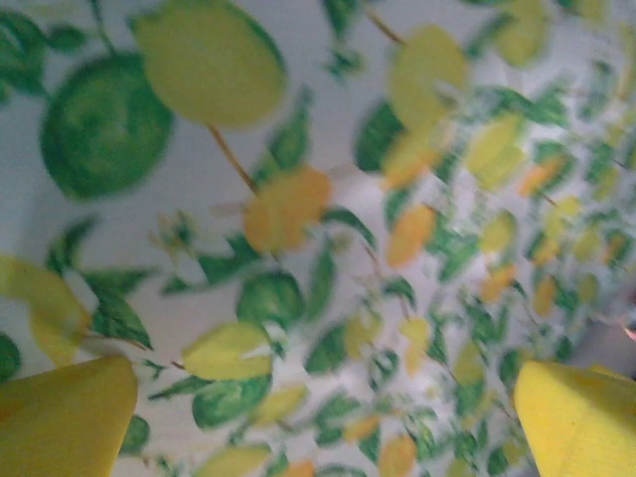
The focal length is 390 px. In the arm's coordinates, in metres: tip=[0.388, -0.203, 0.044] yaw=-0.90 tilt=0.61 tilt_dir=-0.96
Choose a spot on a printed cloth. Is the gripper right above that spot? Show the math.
Printed cloth: at (298, 248)
Going straight down, the gripper lands at: (269, 317)
Offset right in the image ~ 0.011 m
Offset up in the image ~ 0.020 m
Image right, in the arm's axes = (cos(yaw), sin(yaw)) = (cos(-0.90), sin(-0.90)) = (0.622, -0.783)
Image up, in the arm's axes = (-sin(yaw), cos(yaw)) = (0.783, 0.622)
Move = offset right * image right + offset up * image up = 0.011 * (0.622, -0.783) + 0.020 * (0.783, 0.622) = (0.023, 0.004) m
New position = tip + move = (0.388, -0.203) + (0.023, 0.004) = (0.411, -0.199) m
Distance to move = sqrt(0.023**2 + 0.004**2) = 0.023 m
Lined up (within 0.02 m)? 0.023 >= 0.02, so no
